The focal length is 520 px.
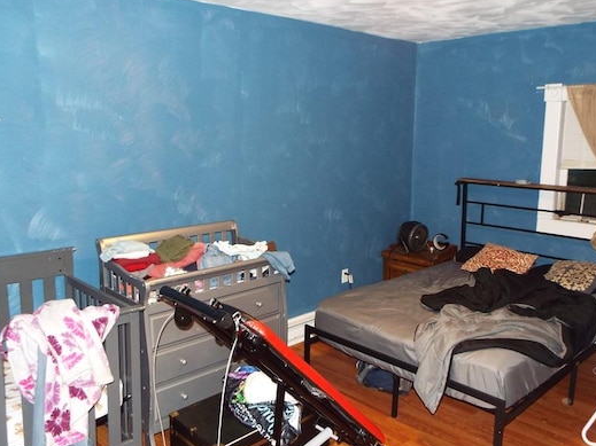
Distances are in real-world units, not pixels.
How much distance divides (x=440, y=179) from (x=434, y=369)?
7.85 ft

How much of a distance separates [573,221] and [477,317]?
158 cm

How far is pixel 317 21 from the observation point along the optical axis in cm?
359

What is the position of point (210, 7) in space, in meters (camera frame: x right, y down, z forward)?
(-0.52, -1.30, 3.10)

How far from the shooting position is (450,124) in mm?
4441

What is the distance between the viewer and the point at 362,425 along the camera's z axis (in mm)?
1984

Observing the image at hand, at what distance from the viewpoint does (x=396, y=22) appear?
3.61m

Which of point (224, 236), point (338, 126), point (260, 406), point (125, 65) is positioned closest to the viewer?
point (260, 406)

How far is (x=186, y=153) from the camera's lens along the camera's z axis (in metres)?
3.12

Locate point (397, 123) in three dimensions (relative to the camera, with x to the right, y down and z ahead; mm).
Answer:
(877, -877, 4511)

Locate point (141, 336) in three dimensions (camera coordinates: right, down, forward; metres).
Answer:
(-0.72, 0.52, 2.41)

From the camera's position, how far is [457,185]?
4.38 meters

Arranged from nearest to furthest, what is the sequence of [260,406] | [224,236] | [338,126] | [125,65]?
[260,406] → [125,65] → [224,236] → [338,126]

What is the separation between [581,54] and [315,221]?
2.26 meters

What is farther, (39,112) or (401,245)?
(401,245)

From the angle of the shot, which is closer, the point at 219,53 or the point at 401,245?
the point at 219,53

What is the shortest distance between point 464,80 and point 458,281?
178 cm

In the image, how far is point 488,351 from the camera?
248 cm

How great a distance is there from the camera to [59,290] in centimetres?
270

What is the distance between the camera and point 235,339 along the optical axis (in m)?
1.70

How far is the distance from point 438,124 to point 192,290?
288cm

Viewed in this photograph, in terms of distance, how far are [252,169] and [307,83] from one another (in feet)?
2.56
